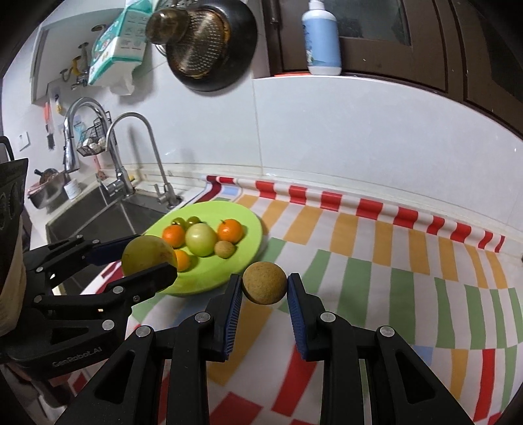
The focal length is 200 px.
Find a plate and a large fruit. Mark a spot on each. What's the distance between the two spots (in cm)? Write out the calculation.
Plate: pixel (211, 272), depth ≈ 26.9 cm
Large fruit: pixel (200, 238), depth ≈ 28.3 cm
Offset across the image ≈ 5.0 cm
Depth offset = 28.3 − 26.9 = 1.4 cm
Total distance = √(offset across the image² + depth offset²) = √(5.0² + 1.4²) = 5.2 cm
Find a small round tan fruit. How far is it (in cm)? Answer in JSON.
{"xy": [224, 248], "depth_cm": 28.2}
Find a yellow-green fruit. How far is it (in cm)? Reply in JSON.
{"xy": [146, 251], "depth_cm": 13.2}
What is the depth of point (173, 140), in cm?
48.4
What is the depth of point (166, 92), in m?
0.39
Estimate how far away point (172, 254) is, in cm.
14.9
